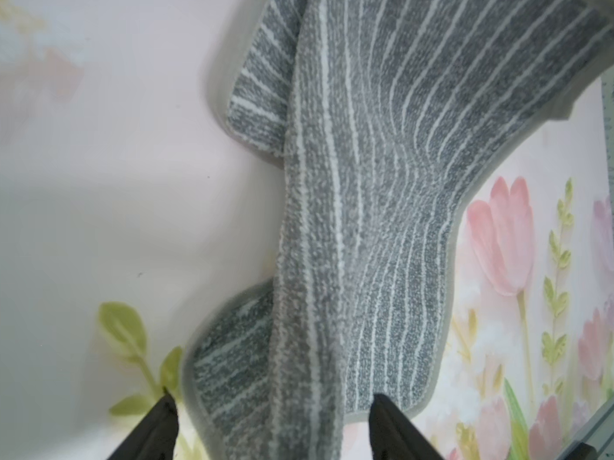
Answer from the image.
What's the left-right separation from the fingertips to the cloth near (393, 90)?
Right: 0.059 meters
If I'm looking through this camera, how far away is the cloth near (393, 90)?
About 0.145 meters
